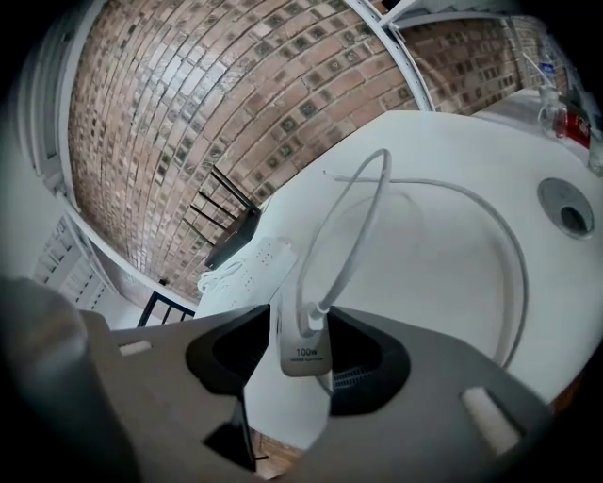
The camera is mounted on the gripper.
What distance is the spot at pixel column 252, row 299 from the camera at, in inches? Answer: Roughly 7.7in
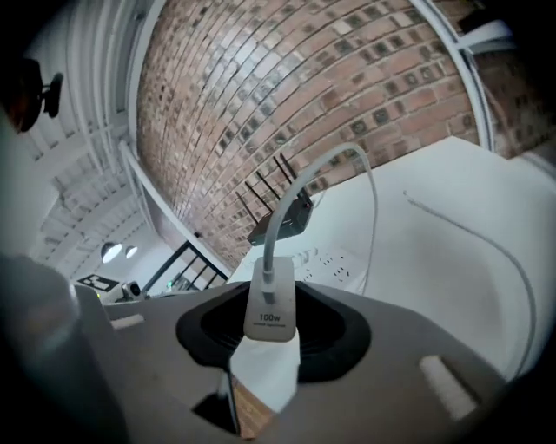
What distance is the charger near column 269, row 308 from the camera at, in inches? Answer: Roughly 3.3in
